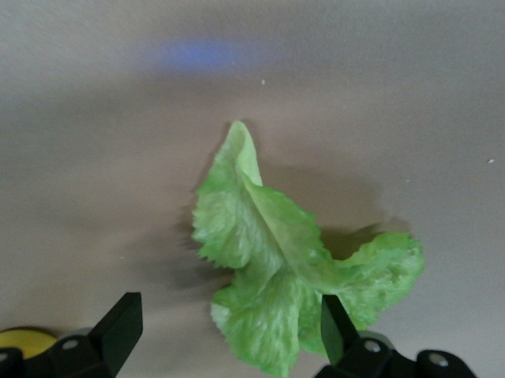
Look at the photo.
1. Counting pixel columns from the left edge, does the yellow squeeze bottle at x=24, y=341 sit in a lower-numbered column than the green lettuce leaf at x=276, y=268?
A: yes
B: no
A
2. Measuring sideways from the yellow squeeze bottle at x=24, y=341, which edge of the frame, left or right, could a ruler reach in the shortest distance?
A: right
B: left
B
